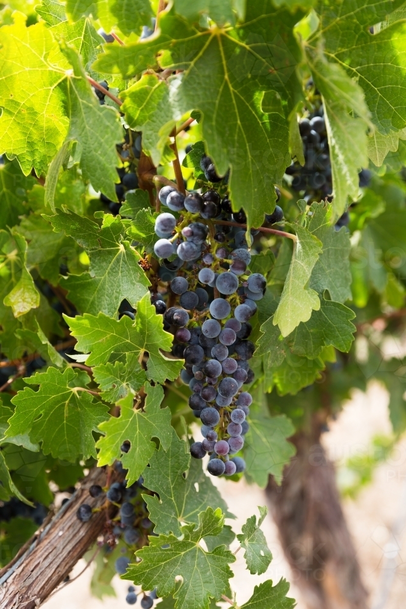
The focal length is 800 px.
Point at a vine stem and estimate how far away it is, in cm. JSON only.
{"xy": [259, 228], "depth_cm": 49.0}
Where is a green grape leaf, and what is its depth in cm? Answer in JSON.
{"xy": [229, 93], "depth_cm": 43.9}
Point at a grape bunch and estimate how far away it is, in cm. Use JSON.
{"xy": [210, 315], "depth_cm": 50.0}
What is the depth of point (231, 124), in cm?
44.4
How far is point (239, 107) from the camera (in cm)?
44.5
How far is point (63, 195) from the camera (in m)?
0.57
